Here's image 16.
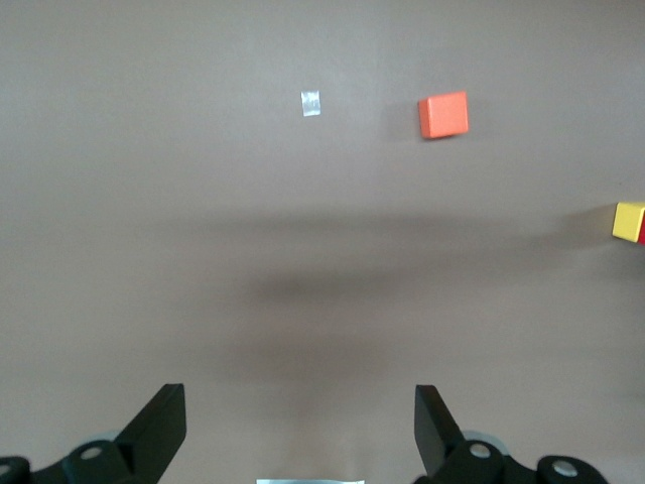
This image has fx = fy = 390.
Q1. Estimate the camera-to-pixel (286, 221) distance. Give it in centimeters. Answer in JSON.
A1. {"value_cm": 57.7}

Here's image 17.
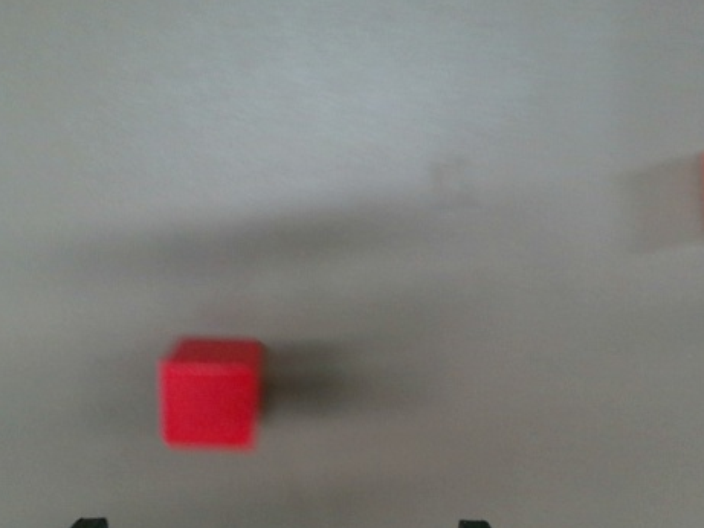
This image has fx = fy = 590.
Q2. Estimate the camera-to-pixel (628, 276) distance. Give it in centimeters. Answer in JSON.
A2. {"value_cm": 36.6}

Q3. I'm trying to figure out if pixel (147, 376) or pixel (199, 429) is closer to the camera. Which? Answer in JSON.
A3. {"value": "pixel (199, 429)"}

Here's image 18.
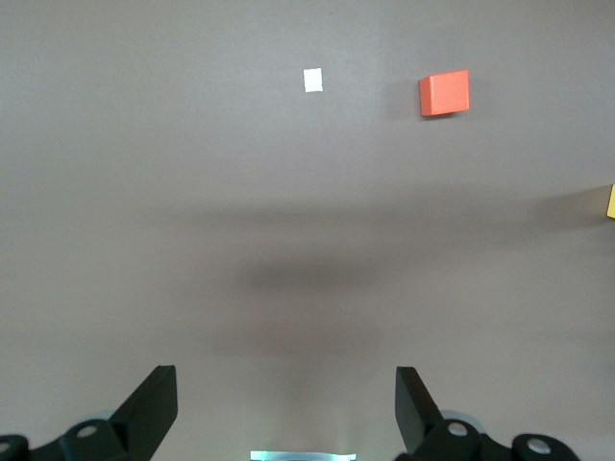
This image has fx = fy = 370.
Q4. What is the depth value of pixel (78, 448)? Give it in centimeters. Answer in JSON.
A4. {"value_cm": 9.6}

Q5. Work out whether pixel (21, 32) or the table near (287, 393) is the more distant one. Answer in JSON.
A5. {"value": "table near (287, 393)"}

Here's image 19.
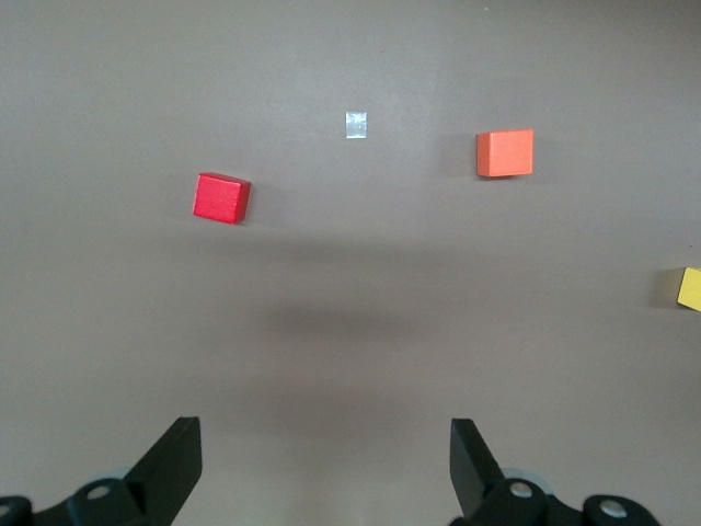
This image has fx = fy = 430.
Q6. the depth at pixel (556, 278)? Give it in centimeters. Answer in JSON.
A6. {"value_cm": 55.9}

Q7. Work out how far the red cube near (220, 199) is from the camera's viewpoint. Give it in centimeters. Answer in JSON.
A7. {"value_cm": 47.9}

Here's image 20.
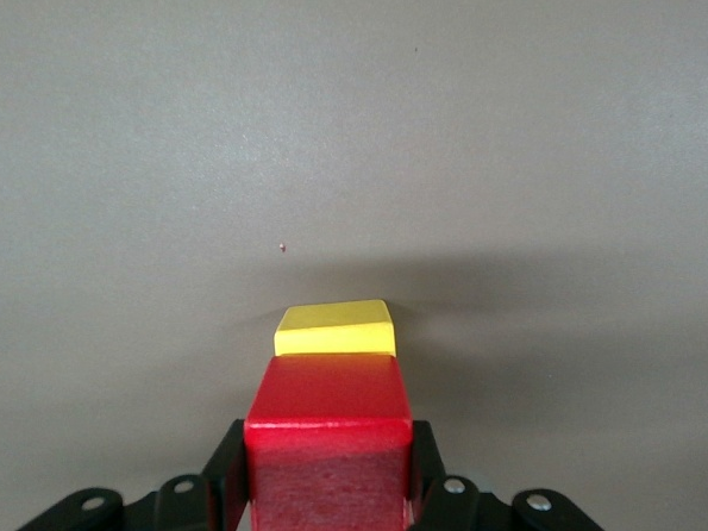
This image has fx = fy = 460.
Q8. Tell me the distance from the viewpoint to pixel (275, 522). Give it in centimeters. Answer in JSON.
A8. {"value_cm": 13.9}

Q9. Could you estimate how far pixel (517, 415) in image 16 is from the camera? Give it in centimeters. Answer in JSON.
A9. {"value_cm": 66.2}

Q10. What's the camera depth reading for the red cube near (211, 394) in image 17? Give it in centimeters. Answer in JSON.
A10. {"value_cm": 30.1}

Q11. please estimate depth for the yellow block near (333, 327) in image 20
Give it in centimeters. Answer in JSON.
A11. {"value_cm": 19.0}

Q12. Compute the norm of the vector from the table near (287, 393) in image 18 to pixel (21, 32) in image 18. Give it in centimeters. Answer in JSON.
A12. {"value_cm": 66.6}

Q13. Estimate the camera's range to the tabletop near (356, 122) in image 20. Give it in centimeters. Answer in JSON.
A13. {"value_cm": 22.4}

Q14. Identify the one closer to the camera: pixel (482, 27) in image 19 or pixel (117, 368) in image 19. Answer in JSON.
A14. {"value": "pixel (482, 27) in image 19"}

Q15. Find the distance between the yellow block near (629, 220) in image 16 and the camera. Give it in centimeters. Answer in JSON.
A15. {"value_cm": 55.6}

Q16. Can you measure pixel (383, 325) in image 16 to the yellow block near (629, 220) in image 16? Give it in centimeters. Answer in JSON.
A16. {"value_cm": 38.6}

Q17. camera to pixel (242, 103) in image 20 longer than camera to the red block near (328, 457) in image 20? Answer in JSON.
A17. {"value": true}

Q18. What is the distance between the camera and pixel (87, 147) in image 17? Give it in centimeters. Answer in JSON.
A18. {"value_cm": 33.1}

